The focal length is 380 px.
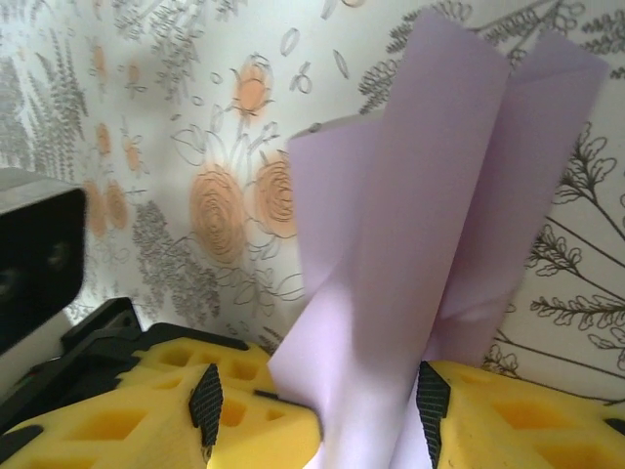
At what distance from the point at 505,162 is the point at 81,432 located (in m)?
0.093

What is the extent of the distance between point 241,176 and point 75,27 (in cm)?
17.1

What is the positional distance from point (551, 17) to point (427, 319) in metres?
0.067

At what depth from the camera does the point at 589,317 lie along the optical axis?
0.076 metres

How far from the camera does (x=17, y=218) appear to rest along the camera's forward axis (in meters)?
0.097

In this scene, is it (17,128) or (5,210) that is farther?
(17,128)

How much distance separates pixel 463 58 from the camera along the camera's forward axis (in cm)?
7.4

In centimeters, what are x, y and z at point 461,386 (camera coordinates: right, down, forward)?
(2.9, 3.0, 7.4)

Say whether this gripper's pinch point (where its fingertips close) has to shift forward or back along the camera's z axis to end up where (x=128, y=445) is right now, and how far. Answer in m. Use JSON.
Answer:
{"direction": "back", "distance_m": 0.035}

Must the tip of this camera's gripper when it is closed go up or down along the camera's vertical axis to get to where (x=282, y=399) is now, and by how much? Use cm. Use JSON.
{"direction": "down", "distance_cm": 1.9}

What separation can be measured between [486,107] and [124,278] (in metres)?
0.234

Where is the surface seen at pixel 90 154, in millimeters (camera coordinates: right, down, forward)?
(-144, -51, 242)

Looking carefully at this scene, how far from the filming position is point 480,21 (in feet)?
0.261

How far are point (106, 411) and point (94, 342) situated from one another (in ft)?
0.265

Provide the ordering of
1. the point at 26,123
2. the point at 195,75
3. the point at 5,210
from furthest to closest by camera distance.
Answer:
the point at 26,123 → the point at 195,75 → the point at 5,210

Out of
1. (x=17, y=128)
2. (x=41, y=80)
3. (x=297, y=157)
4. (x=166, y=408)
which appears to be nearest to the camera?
(x=166, y=408)

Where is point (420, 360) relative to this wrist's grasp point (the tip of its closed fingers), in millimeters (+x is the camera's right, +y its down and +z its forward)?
(26, -3, 4)

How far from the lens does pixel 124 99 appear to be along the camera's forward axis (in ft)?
0.644

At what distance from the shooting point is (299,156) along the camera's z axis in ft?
0.397

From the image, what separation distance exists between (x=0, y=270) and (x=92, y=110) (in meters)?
0.163

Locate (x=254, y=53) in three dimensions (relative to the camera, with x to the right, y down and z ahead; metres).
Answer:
(-0.020, -0.060, 0.126)

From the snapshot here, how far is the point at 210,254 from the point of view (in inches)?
6.60

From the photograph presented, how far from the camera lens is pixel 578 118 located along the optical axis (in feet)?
0.234

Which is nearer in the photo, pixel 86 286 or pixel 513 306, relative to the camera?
pixel 513 306

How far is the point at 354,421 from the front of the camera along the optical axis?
0.366 feet

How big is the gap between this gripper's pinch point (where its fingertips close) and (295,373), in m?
0.032

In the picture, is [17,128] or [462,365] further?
[17,128]
